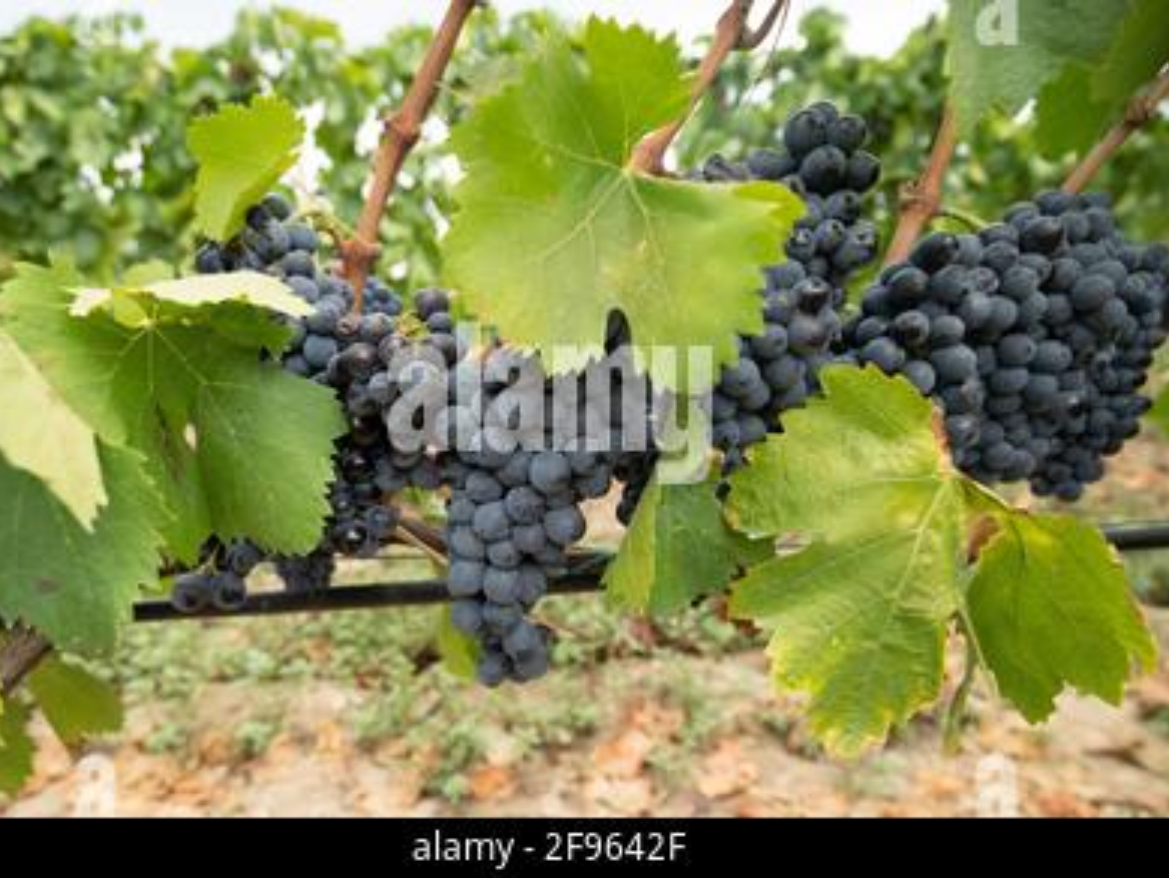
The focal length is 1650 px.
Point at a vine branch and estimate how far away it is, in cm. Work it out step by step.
Pixel: (924, 190)
Edges: (894, 263), (951, 109)
Apparent size = √((951 - 894)² + (263 - 109)²) = 164 px
Physical size ≈ 7.0 cm
Depth = focal length × physical size / apparent size = 1650 × 7.0 / 164 = 70.4 cm
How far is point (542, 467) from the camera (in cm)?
62.4
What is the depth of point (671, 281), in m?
0.594
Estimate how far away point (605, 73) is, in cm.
58.1
